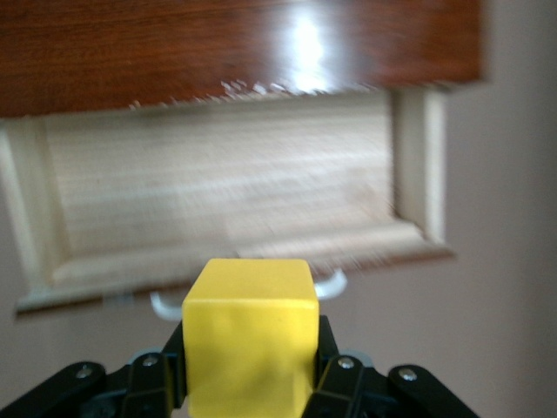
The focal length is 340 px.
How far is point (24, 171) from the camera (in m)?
0.237
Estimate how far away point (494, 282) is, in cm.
50.2
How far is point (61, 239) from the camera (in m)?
0.276
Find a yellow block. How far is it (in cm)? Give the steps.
Pixel: (250, 311)
Opposite edges: (184, 338), (317, 338)
Size in pixels = 317 - 184 = 133 px
Physical size ≈ 4.9 cm
Depth = focal length · physical size / size in pixels = 340 · 4.9 / 133 = 12.5 cm
